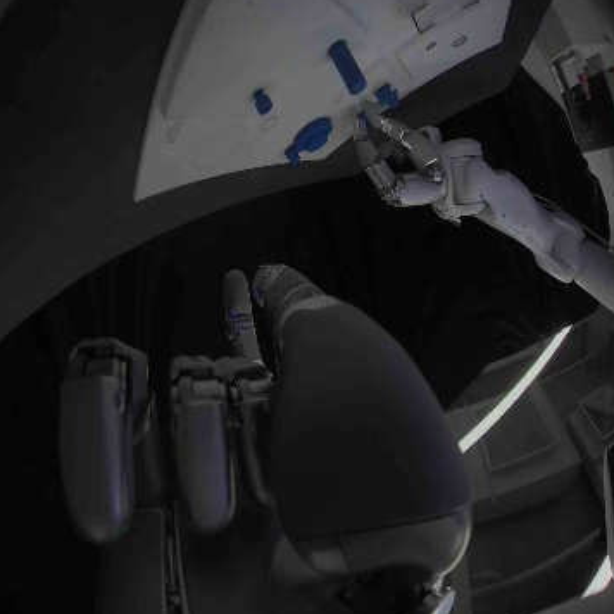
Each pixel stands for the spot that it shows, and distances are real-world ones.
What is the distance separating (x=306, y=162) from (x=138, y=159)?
0.337 meters

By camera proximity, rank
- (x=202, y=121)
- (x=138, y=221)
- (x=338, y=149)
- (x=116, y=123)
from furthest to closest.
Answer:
1. (x=338, y=149)
2. (x=138, y=221)
3. (x=202, y=121)
4. (x=116, y=123)

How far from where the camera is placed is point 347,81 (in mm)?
151

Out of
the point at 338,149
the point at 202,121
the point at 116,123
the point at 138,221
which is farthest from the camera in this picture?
the point at 338,149

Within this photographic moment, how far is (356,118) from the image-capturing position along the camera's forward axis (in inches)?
13.22

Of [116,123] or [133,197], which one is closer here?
[116,123]

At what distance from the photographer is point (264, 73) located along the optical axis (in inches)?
5.52

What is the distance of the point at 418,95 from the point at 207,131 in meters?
0.383

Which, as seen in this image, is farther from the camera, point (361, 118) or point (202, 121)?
point (361, 118)

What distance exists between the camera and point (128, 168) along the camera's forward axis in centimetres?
15.9

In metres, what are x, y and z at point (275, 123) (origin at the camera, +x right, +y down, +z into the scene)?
(-0.034, -0.170, 0.239)

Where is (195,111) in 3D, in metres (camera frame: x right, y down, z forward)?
(-0.076, -0.113, 0.134)

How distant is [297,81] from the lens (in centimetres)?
17.7

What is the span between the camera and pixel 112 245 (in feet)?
0.795

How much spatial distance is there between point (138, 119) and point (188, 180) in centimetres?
11.5

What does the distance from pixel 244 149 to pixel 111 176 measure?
15.4cm

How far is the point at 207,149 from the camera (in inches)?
8.25

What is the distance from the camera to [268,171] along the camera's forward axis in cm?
37.8

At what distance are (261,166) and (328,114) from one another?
117 mm

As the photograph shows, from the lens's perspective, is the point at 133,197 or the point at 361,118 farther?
the point at 361,118

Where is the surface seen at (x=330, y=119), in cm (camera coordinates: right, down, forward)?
(3.6, -21.9, 30.3)

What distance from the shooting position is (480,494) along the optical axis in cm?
173.2

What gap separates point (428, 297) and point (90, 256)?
1152 mm
